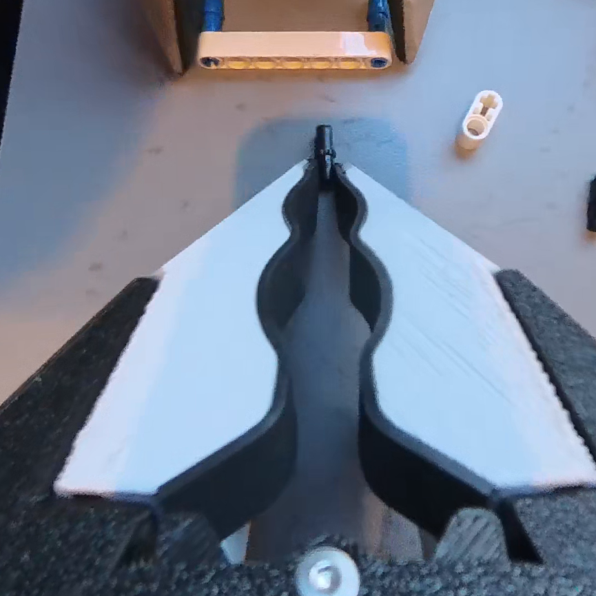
the spot at (477, 346) vs the spot at (150, 160) closest: The spot at (477, 346)
nearest pick (the spot at (42, 464), the spot at (484, 83)): The spot at (42, 464)
the spot at (270, 448) depth from viewpoint: 73 millimeters
distance the spot at (42, 464) to the spot at (150, 160): 103 millimeters
the spot at (149, 524) depth value: 65 millimeters
range to the spot at (263, 118): 155 millimeters
